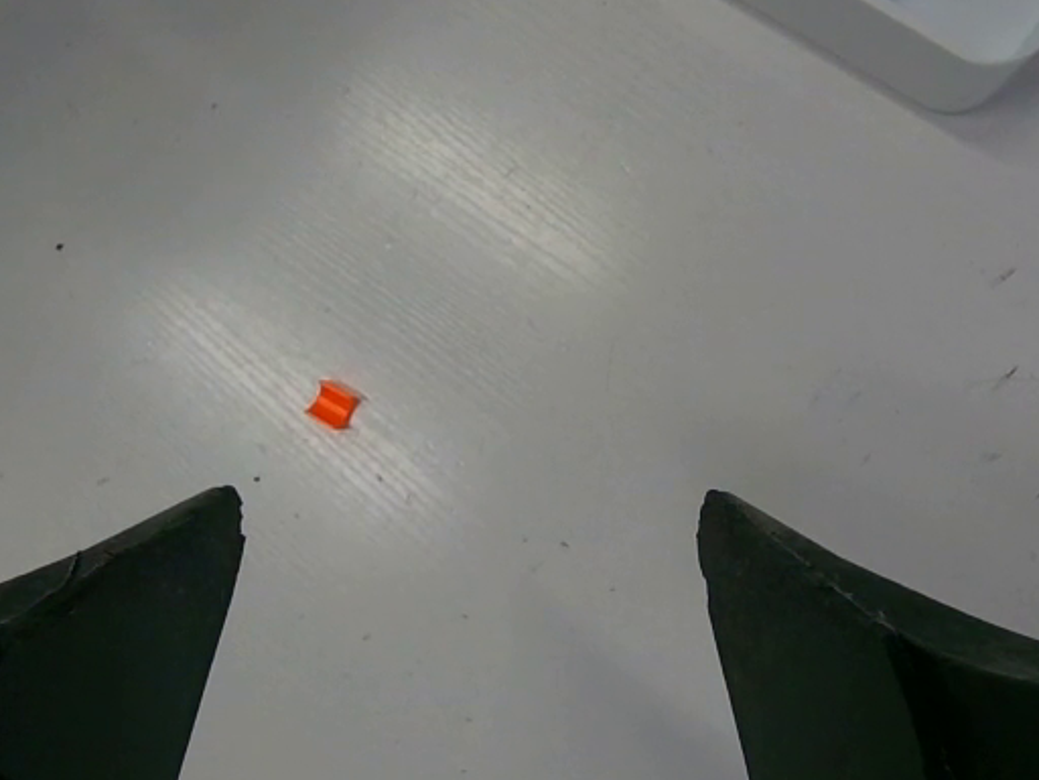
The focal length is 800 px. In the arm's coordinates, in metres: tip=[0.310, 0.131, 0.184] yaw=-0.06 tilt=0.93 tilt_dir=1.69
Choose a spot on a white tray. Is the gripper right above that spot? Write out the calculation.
White tray: pixel (962, 5)
Spot straight below the gripper: (588, 470)
Gap right in the picture ~ 0.138 m
Gap up in the picture ~ 0.170 m
Picture right, in the arm's axes = (cos(yaw), sin(yaw)) = (cos(-0.06), sin(-0.06)) = (0.998, -0.060)
Picture up, in the arm's axes = (-sin(yaw), cos(yaw)) = (0.060, 0.998)
Move = gap right * picture right + gap up * picture up = 0.138 * (0.998, -0.060) + 0.170 * (0.060, 0.998) = (0.148, 0.161) m
Goal = tip + move = (0.310, 0.131) + (0.148, 0.161) = (0.458, 0.292) m
Length of the move = sqrt(0.148**2 + 0.161**2) = 0.219 m
Lined up (within 0.02 m)? 0.219 >= 0.02, so no
